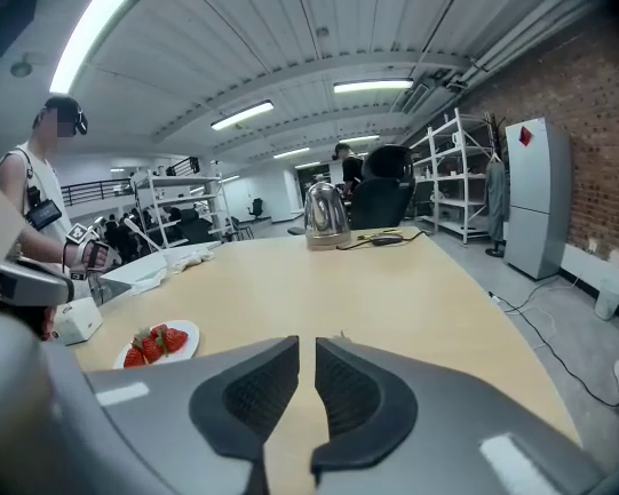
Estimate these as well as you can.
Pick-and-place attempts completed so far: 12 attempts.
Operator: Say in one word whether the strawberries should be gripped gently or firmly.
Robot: Gently
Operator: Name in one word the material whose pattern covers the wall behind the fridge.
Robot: Brick
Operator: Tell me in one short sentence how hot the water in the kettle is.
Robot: I can't tell the temperature of any water in the kettle from a photo.
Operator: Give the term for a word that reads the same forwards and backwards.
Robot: A palindrome
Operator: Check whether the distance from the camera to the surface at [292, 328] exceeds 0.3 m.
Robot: Nope
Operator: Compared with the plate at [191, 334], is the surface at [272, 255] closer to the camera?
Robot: Nope
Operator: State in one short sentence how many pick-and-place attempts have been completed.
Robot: 12 attempts have been completed.
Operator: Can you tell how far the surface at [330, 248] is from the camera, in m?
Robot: 0.530 m
